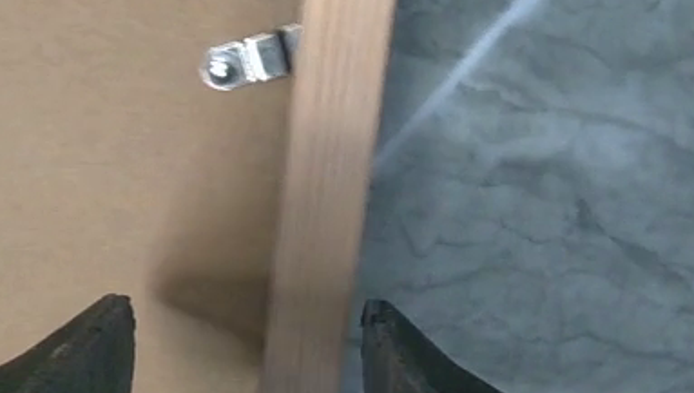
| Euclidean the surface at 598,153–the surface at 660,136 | 1.1 centimetres |
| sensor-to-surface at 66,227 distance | 15.5 centimetres |
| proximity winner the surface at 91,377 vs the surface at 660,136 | the surface at 91,377 |
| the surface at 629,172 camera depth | 15.3 centimetres |
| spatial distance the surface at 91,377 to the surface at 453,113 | 8.2 centimetres |
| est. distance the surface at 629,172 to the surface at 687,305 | 3.0 centimetres |
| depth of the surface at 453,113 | 15.2 centimetres |
